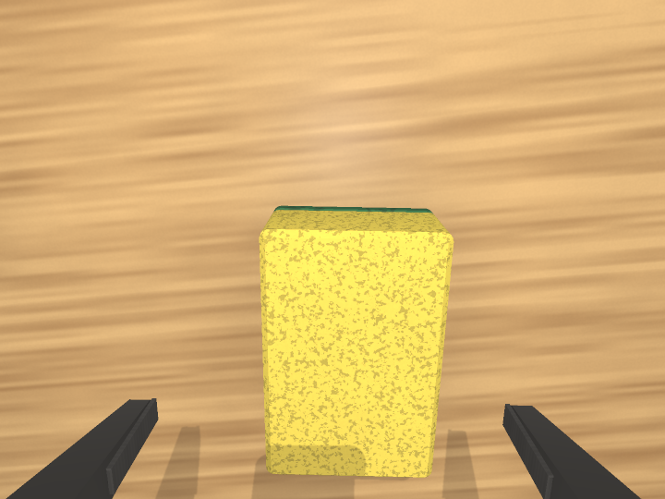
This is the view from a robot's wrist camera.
<question>What's the spacing between the jaw tips and the spot at (416,200) (inches)?</question>
<answer>3.1 inches away.</answer>
<question>Is the spot at (500,335) on the gripper's line, within 1 inch?</question>
<answer>No</answer>
<question>I'm aiming for the spot at (382,238): left or right from here?</question>
<answer>The answer is right.</answer>
<question>What planar move lines the claw up with the sponge, no forward motion (inches)?</question>
<answer>0.3 inches to the right and 0.5 inches up, then it's aligned.</answer>
<question>Guess how far the sponge is from the lens. I need it in inches.</question>
<answer>I'd say 5.9 inches.</answer>
<question>vertical offset of the spot at (382,238) from the tool axis in the gripper's frame (inches)?</question>
<answer>Roughly 1.8 inches up.</answer>
